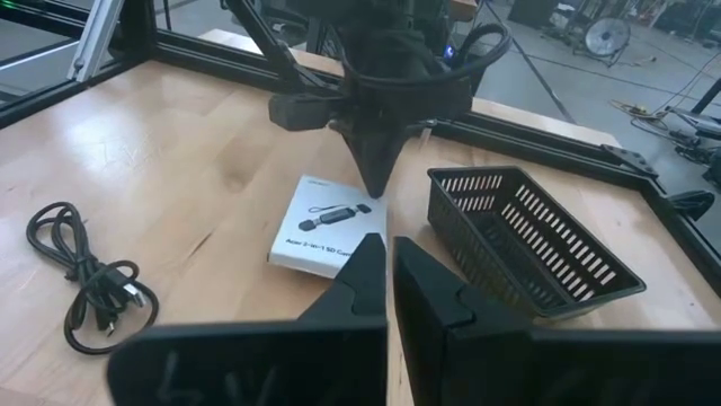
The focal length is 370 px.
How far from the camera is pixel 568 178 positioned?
0.497m

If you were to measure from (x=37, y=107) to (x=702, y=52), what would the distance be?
5318mm

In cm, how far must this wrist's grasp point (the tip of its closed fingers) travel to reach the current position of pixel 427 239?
24.0

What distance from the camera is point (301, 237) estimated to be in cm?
28.9

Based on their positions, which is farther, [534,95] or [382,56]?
[534,95]

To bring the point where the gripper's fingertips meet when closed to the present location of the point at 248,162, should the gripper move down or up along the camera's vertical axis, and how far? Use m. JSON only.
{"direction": "up", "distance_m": 0.059}

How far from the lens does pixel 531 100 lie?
3102mm

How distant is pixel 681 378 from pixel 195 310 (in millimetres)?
252

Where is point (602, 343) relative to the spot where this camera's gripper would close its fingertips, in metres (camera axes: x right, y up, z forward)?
(0.015, 0.004, -0.072)

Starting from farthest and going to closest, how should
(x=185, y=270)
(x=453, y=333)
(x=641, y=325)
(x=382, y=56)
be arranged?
(x=641, y=325), (x=382, y=56), (x=185, y=270), (x=453, y=333)

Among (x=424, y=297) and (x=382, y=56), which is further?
(x=382, y=56)

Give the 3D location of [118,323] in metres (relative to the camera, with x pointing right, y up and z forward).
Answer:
(-0.147, -0.074, 0.222)

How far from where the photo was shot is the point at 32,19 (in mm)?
496

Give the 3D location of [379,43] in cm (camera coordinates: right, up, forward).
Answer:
(1.6, 12.4, 28.6)

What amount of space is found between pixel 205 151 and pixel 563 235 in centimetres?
35.3

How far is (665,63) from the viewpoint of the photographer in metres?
3.880

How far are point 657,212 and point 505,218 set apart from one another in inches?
9.81

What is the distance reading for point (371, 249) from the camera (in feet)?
0.313

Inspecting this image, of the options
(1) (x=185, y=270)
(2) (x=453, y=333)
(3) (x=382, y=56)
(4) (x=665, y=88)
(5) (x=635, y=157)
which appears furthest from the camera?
(4) (x=665, y=88)

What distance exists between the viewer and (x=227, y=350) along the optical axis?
3.5 cm

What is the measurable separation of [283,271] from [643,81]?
15.946 feet

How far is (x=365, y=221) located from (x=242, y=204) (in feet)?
0.362

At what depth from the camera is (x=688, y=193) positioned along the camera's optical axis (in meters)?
0.462

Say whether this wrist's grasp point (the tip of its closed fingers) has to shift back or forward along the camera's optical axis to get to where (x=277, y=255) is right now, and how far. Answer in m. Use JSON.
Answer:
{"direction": "forward", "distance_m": 0.164}

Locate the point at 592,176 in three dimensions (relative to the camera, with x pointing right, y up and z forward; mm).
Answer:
(325, 36, 508)

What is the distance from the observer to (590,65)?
3.959m
